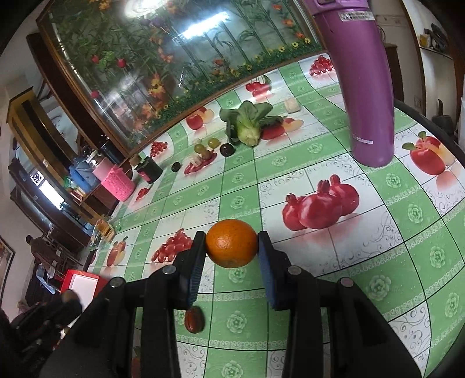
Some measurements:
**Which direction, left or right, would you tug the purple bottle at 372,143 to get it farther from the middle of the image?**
Right

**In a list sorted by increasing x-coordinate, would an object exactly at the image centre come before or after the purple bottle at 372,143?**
Before

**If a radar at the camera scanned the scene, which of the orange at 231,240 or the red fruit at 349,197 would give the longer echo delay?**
The red fruit

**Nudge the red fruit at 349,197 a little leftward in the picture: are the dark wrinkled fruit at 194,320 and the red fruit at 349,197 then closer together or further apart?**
Closer together

